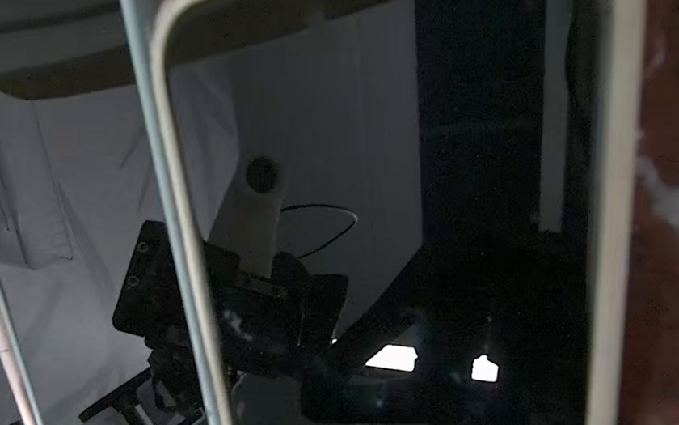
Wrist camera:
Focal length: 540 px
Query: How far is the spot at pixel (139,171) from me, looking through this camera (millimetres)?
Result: around 112 millimetres
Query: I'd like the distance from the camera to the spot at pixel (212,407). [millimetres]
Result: around 118 millimetres
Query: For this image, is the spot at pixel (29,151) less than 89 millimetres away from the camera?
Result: no
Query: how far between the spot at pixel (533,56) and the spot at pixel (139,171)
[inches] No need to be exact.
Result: around 3 inches
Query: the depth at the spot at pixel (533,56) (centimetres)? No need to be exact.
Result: around 7 centimetres
